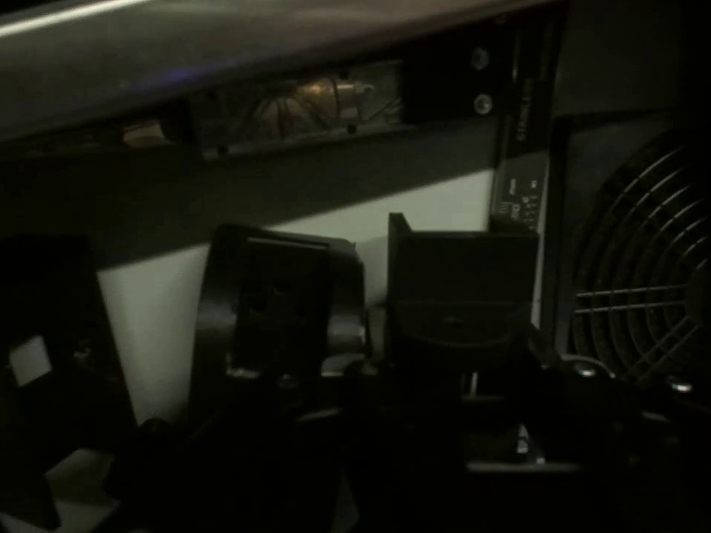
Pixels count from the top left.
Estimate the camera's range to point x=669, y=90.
177 millimetres.
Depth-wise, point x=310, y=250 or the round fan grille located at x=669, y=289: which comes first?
Point x=310, y=250.
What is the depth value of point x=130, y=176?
166 millimetres.
